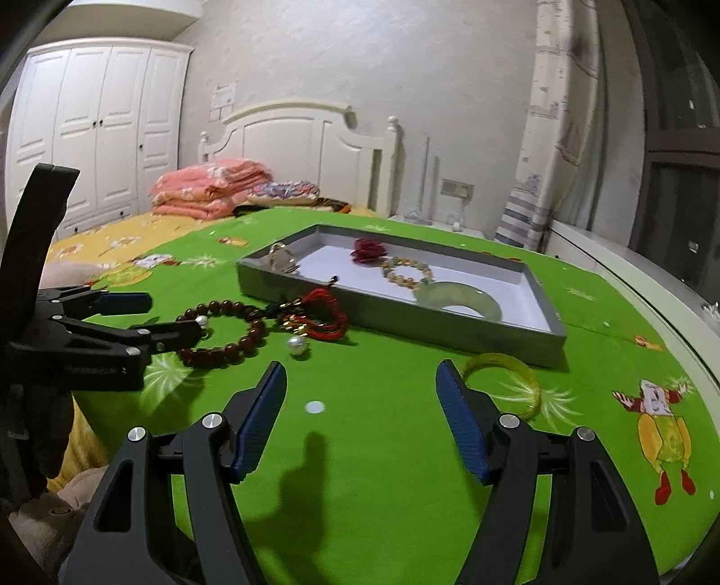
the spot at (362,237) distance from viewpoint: 0.37 m.
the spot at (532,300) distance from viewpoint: 0.26 m.
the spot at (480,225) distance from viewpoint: 1.39 m.
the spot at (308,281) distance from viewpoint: 0.22 m.
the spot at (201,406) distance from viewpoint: 0.13 m.
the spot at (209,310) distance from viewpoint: 0.22 m.
